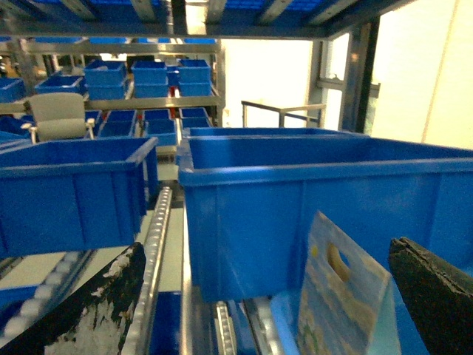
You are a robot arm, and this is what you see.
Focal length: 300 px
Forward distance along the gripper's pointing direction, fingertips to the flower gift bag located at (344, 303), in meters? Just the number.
0.073
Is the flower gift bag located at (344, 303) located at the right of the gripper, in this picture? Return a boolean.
True
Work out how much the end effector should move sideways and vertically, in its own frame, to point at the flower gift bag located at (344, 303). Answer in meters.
0.070 to the right, 0.124 down
